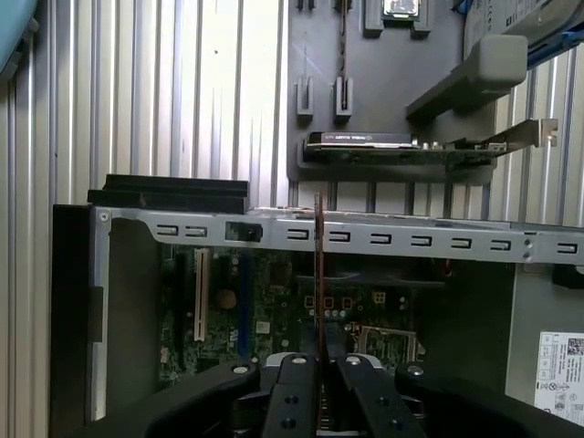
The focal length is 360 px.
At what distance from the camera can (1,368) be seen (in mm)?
358

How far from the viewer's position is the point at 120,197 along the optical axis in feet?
0.669

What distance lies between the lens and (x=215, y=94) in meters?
0.350

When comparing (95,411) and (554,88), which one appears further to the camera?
(554,88)

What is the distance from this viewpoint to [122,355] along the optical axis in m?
0.280

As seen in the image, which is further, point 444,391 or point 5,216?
point 5,216

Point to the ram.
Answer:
[318, 274]

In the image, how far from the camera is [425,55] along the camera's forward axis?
1.145 feet

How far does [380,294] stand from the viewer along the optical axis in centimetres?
34.7

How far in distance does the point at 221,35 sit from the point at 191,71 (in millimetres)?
46

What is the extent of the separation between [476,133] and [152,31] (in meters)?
0.333

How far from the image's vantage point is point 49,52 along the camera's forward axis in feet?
1.130

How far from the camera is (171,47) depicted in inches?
13.65

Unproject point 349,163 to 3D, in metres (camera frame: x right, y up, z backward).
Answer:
(0.054, 0.055, -0.339)

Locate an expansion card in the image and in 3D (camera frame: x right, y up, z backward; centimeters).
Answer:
(401, 147), at (8.6, 5.9, -28.2)

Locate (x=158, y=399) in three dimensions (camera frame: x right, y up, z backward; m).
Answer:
(-0.034, -0.045, -0.091)

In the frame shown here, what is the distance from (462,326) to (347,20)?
293 millimetres

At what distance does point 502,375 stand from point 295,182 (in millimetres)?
230

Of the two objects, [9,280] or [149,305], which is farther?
[9,280]
